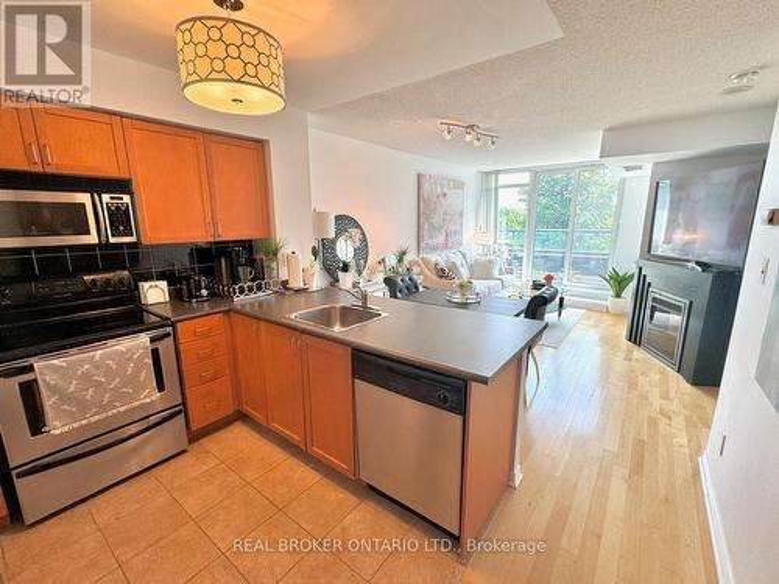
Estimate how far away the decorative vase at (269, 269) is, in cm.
286.3
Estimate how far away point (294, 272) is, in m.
2.79
